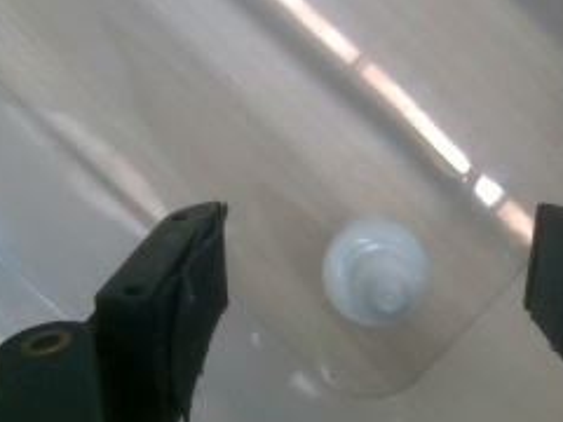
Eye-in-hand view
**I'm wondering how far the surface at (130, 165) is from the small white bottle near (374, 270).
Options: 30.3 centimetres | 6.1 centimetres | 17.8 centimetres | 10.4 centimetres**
10.4 centimetres

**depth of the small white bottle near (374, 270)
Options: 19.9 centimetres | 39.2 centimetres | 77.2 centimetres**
19.9 centimetres

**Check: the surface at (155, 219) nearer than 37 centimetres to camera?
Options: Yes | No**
Yes

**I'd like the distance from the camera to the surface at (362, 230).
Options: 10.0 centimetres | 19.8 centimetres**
19.8 centimetres

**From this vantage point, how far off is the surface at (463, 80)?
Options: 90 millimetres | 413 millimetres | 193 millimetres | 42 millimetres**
193 millimetres

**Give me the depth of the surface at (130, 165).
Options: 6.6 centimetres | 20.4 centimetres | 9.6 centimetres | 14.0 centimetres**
20.4 centimetres

